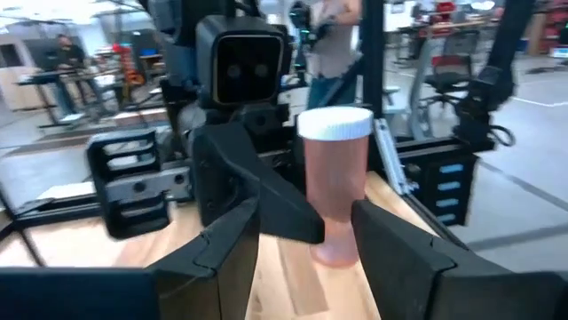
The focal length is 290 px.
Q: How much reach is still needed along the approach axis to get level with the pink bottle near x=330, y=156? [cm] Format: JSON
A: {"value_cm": 1.1}
